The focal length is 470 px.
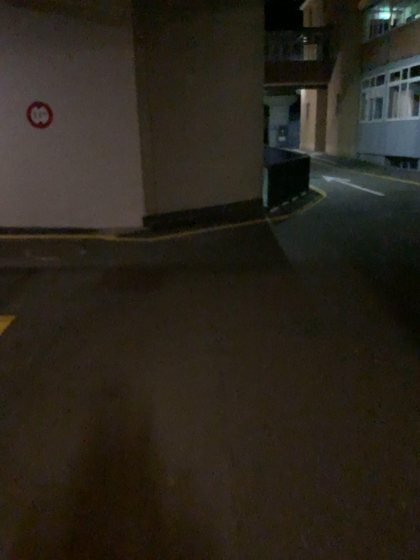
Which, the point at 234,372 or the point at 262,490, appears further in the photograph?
the point at 234,372

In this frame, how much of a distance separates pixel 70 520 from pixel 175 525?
1.39 ft

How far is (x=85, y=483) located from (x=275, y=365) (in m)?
1.49

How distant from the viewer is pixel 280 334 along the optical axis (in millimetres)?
3633

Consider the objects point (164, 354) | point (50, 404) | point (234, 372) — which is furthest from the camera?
point (164, 354)

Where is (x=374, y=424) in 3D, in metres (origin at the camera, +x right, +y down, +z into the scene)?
(0.87, 0.79, 2.48)

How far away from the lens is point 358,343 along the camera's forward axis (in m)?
3.44

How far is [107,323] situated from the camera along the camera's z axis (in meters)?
3.90

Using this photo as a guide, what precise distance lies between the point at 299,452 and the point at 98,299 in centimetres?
270

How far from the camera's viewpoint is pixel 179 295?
4582mm

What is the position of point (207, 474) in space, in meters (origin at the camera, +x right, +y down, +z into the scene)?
(-0.01, 0.91, 2.14)

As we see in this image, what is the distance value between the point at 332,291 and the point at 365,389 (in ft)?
6.05

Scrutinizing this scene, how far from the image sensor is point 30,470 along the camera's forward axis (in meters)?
2.19

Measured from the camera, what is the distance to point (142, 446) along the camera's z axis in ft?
7.66

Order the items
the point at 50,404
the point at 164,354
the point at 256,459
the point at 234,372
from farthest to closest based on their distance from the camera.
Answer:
1. the point at 164,354
2. the point at 234,372
3. the point at 50,404
4. the point at 256,459

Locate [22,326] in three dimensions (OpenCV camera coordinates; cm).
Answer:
(-153, 43, 385)

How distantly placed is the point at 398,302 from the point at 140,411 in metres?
2.68

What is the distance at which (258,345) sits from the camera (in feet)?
11.4

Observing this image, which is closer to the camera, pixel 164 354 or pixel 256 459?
pixel 256 459

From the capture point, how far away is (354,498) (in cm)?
198

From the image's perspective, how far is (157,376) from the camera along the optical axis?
120 inches

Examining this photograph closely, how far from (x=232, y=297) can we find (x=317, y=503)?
2.64 meters
